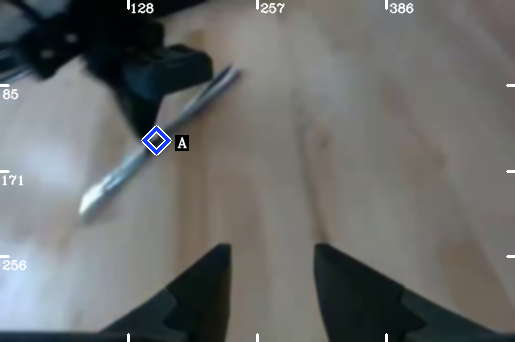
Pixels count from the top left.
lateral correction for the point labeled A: Left: 10 cm.
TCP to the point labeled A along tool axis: 25 cm.
